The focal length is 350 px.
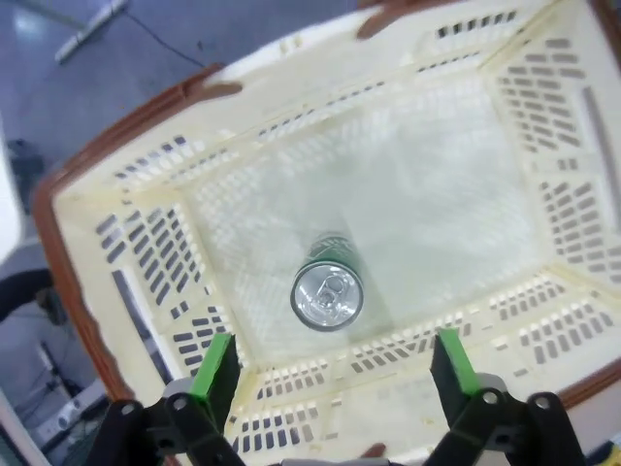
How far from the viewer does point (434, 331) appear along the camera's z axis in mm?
333

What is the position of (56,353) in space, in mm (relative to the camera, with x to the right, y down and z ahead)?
(-1363, 618, 1480)

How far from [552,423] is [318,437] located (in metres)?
0.20

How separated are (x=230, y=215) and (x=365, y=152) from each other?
0.514 feet

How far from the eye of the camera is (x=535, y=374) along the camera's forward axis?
0.644 ft

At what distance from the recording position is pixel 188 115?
178mm

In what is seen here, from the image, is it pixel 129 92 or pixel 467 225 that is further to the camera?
pixel 129 92

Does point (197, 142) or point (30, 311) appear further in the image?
point (30, 311)

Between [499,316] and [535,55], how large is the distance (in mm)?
234

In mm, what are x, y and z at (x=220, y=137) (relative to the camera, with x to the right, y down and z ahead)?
(-67, -77, 253)

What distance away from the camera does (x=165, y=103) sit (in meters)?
0.16

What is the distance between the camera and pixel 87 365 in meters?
1.45

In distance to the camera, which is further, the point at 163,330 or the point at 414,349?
the point at 414,349

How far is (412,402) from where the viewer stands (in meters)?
0.23

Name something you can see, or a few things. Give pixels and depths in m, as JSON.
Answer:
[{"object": "Shopping basket", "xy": [543, 127], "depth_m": 0.250}]

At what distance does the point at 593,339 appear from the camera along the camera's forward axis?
0.619 feet

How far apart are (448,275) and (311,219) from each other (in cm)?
15.6

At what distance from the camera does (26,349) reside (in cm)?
151.4
